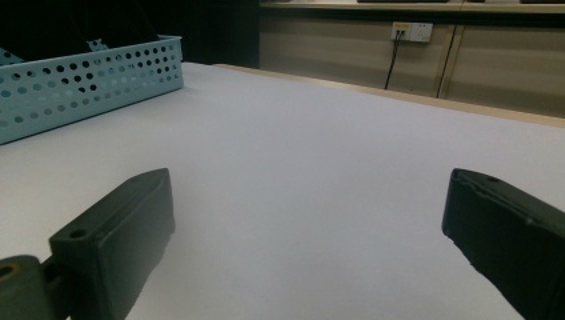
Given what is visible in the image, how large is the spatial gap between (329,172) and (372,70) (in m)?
1.357

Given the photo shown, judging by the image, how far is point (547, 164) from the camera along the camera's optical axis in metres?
0.272

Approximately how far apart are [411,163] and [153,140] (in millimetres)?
284

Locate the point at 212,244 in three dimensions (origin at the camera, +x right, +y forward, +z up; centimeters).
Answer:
(-4.9, 20.3, -6.0)

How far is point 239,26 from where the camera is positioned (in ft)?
4.253

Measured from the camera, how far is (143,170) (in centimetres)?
28.6

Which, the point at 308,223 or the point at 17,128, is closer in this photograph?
the point at 308,223

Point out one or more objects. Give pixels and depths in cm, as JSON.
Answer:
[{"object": "wall socket", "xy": [411, 31], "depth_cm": 129.0}, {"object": "basket", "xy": [80, 83], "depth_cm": 37.3}, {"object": "bare white table", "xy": [300, 174], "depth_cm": 27.3}]

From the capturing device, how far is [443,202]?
232 millimetres

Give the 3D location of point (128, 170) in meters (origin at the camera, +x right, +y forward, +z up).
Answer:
(-0.153, 0.287, -0.010)

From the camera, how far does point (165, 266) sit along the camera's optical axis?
0.619 ft

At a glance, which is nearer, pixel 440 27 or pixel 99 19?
pixel 99 19

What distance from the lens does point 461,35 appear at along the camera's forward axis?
1224mm

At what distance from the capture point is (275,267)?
0.609 ft

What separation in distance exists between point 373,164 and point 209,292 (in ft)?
0.620

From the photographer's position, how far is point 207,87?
50.9 centimetres

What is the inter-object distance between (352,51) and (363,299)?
1.501m

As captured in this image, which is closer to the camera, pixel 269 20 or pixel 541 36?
pixel 541 36
